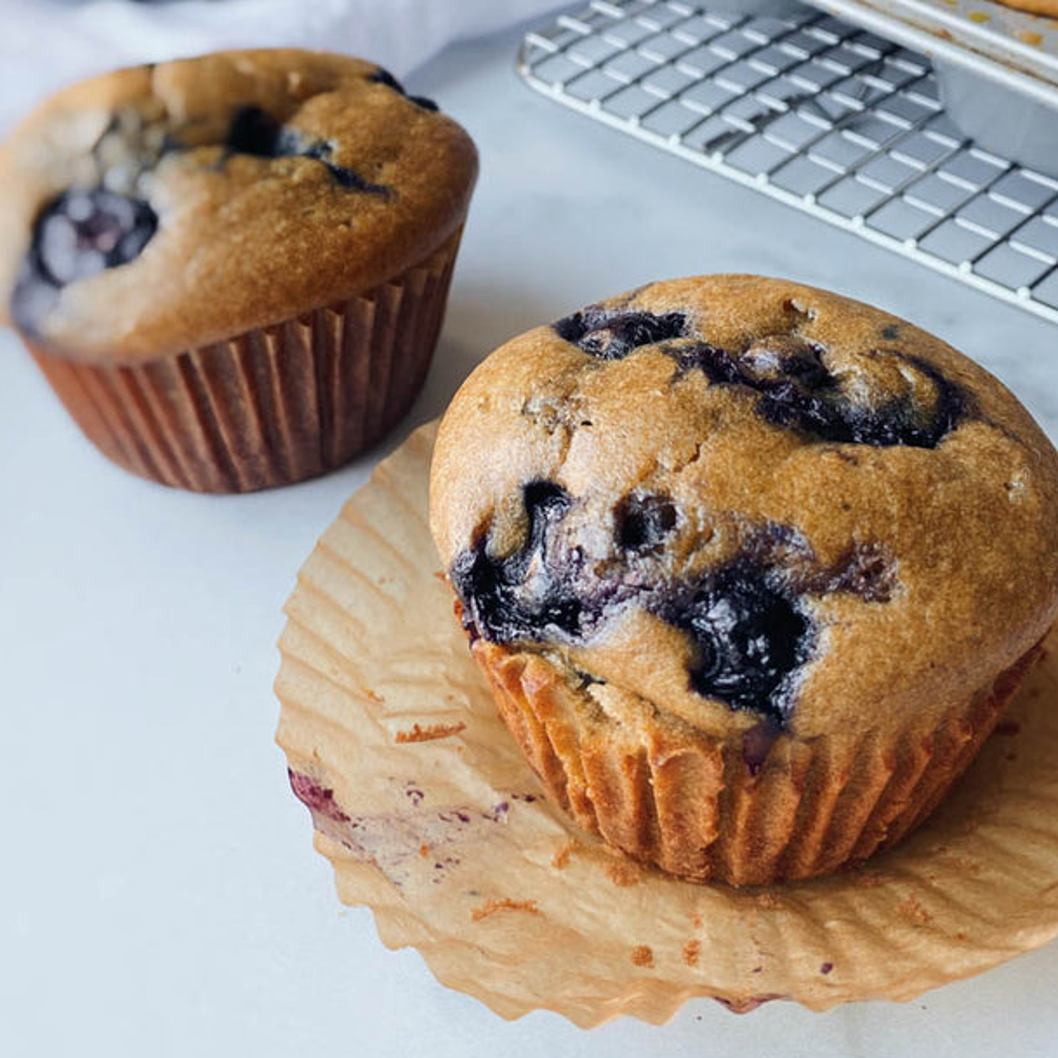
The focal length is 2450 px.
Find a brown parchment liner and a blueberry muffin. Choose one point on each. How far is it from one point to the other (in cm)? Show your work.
Brown parchment liner: at (681, 937), depth: about 27.6 cm
Blueberry muffin: at (746, 568), depth: about 27.4 cm
Difference in the image plane: about 4.2 cm
Depth difference = 27.6 - 27.4 = 0.2 cm
Total distance = sqrt(difference in the image plane^2 + depth difference^2) = sqrt(4.2^2 + 0.2^2) = 4.2 cm
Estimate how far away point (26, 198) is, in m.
0.333
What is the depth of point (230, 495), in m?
0.351
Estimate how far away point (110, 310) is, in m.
0.323
